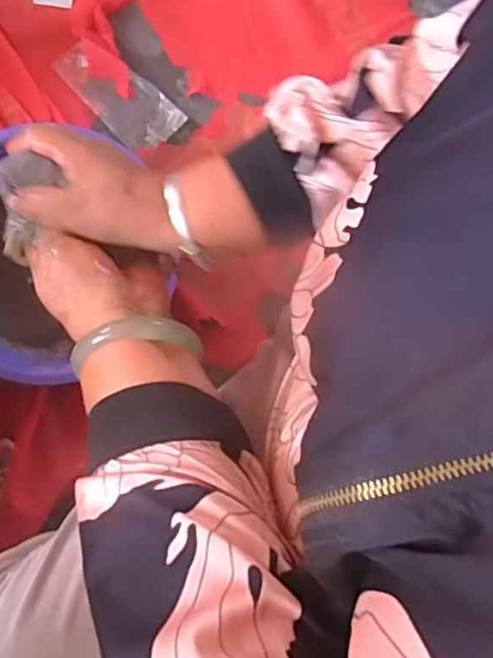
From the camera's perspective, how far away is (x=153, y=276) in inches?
15.15

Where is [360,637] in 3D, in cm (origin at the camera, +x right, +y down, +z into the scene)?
(3.2, 9.7, 23.6)

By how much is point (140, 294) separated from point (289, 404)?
0.106 metres

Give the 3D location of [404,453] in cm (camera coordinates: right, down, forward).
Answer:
(4.4, 3.4, 21.3)

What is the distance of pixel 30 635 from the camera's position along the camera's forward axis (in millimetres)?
307

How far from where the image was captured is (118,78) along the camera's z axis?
2.631ft

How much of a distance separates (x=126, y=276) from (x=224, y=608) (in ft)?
0.623

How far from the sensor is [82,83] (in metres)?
0.805

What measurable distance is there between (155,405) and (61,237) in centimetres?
13.0

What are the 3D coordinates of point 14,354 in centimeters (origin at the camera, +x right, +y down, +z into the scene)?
(-27.0, 2.5, 68.8)

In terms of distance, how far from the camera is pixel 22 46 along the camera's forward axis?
768mm

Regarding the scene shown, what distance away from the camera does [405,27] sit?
91.3 centimetres

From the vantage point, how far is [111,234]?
37.4 cm

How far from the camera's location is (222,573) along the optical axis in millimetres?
263

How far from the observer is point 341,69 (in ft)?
2.880

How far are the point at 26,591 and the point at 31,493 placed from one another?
40.3cm

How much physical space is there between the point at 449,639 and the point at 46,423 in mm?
614
